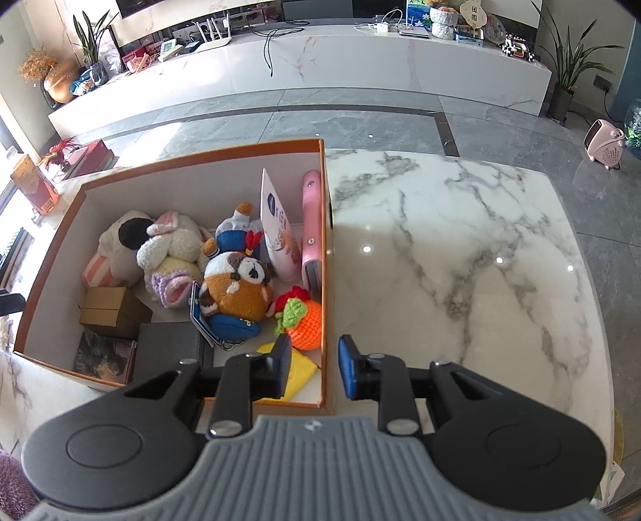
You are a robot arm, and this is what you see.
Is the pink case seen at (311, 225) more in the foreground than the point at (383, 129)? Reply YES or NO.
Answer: YES
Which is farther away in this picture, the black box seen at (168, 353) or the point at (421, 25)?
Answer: point at (421, 25)
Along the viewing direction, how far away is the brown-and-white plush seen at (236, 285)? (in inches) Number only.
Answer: 8.9
